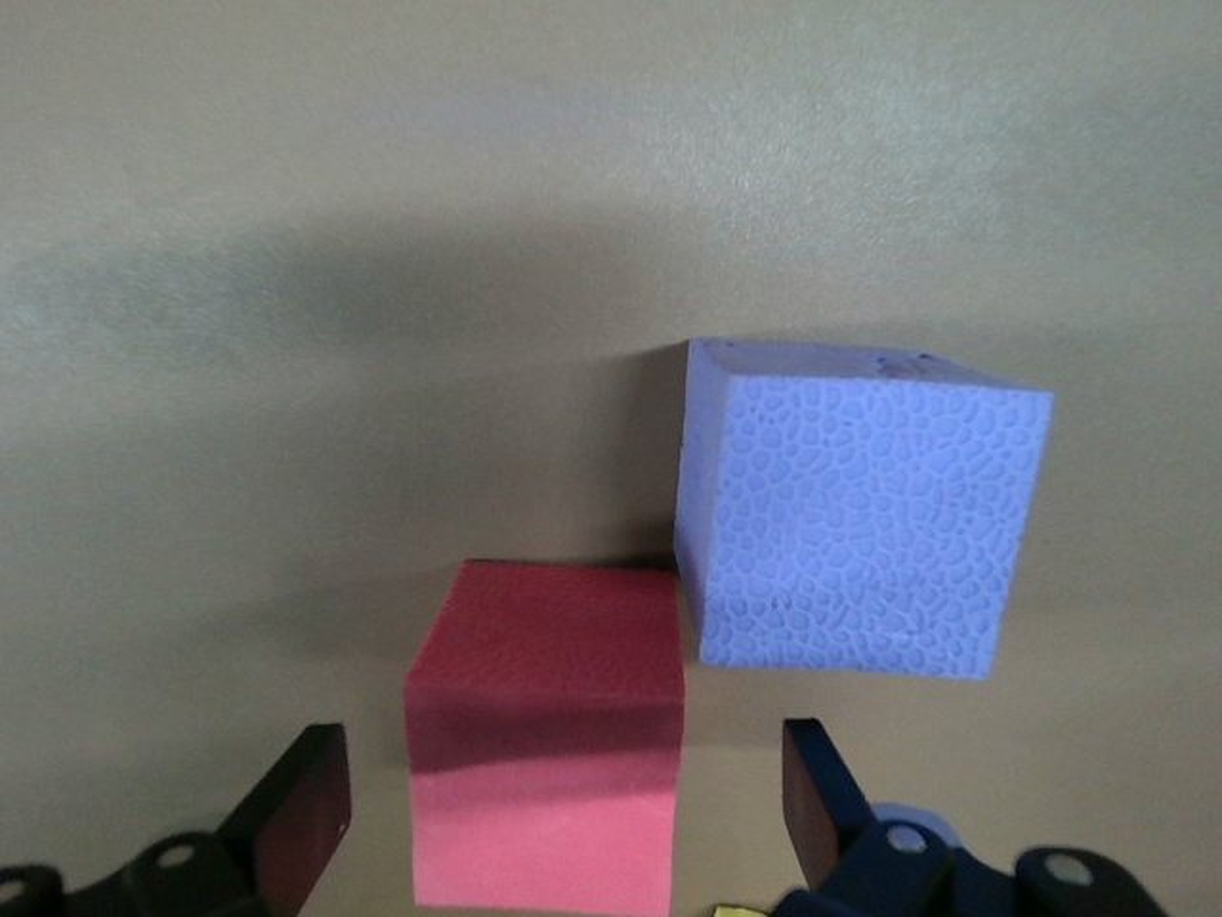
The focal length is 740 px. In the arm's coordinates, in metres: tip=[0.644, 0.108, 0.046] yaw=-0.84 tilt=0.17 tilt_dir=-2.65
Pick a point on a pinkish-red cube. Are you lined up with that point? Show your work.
Pinkish-red cube: pixel (548, 755)
Going straight down, the gripper lands at: (566, 730)
Gap right in the image ≈ -0.003 m
Gap up in the image ≈ 0.003 m
Image right, in the arm's axes = (cos(yaw), sin(yaw)) = (cos(-0.84), sin(-0.84)) = (0.667, -0.745)
Image up, in the arm's axes = (-sin(yaw), cos(yaw)) = (0.745, 0.667)
Move = gap right × image right + gap up × image up = -0.003 × (0.667, -0.745) + 0.003 × (0.745, 0.667) = (0.000, 0.004) m
Goal = tip + move = (0.644, 0.108) + (0.000, 0.004) = (0.644, 0.112) m
Length of the move = √(0.000² + 0.004²) = 0.004 m
Lined up (within 0.02 m)? 0.004 < 0.02, so yes
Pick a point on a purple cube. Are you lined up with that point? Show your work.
Purple cube: pixel (860, 509)
Going straight down, the gripper lands at: (566, 730)
Gap right in the image ≈ 0.056 m
Gap up in the image ≈ 0.057 m
Image right, in the arm's axes = (cos(yaw), sin(yaw)) = (cos(-0.84), sin(-0.84)) = (0.667, -0.745)
Image up, in the arm's axes = (-sin(yaw), cos(yaw)) = (0.745, 0.667)
Move = gap right × image right + gap up × image up = 0.056 × (0.667, -0.745) + 0.057 × (0.745, 0.667) = (0.080, -0.004) m
Goal = tip + move = (0.644, 0.108) + (0.080, -0.004) = (0.724, 0.104) m
Length of the move = √(0.080² + (-0.004)²) = 0.080 m
Lined up (within 0.02 m)? 0.080 ≥ 0.02, so no
